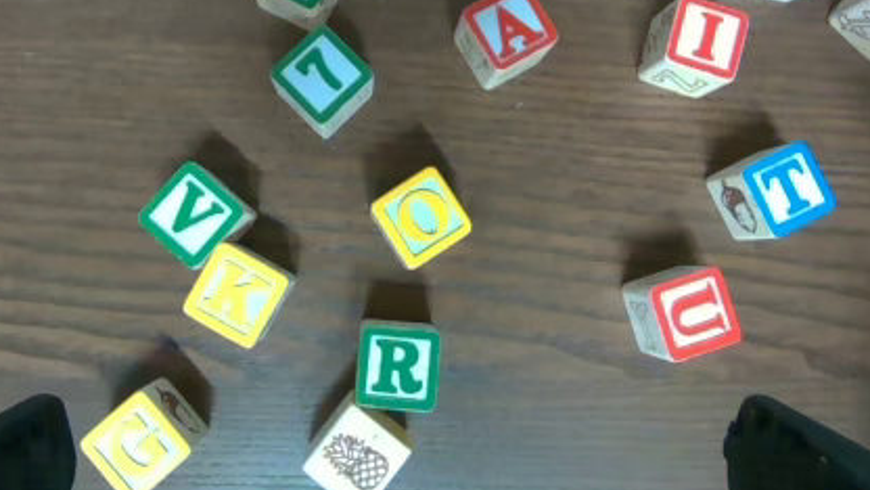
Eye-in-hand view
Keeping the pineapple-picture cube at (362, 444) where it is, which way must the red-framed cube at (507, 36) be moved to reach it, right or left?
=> Left.
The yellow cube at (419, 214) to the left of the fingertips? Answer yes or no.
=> No.
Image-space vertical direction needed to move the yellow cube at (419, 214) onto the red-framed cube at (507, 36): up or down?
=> Up.
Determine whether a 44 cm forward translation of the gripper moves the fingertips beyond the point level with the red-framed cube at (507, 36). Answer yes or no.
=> Yes.
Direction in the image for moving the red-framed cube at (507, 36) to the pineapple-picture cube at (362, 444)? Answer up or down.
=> Down.
